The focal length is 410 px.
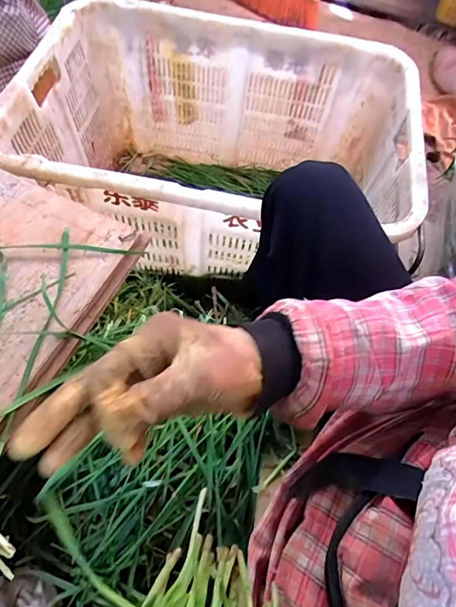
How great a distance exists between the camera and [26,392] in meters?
0.39

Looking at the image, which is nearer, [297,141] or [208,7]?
[297,141]

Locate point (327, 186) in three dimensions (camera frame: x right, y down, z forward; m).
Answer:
(0.107, -0.127, 0.434)

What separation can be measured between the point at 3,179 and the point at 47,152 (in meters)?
0.27

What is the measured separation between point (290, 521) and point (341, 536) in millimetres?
93

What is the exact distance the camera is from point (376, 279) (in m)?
0.50

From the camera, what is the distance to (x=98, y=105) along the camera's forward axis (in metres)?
0.89

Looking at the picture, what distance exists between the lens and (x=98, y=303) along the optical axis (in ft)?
1.47

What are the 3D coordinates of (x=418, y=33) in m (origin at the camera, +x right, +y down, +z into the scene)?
(0.677, -0.961, 1.414)

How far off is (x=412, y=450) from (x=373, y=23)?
71.26 inches

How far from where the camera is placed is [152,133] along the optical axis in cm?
100.5

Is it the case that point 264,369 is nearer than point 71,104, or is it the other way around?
point 264,369

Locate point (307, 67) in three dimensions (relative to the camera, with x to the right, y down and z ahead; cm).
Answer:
(16.0, -47.8, 80.5)

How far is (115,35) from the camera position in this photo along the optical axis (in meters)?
0.80

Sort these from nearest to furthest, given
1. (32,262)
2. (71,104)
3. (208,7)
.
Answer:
(32,262)
(71,104)
(208,7)

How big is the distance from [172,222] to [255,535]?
0.45 m

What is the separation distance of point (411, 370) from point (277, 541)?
0.20 meters

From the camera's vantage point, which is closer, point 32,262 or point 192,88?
point 32,262

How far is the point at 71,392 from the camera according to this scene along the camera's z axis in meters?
0.24

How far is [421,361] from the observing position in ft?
0.98

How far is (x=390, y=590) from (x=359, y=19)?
1.91 metres

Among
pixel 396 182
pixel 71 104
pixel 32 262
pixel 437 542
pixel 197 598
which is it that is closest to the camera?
pixel 437 542

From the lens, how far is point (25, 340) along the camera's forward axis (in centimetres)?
40.8
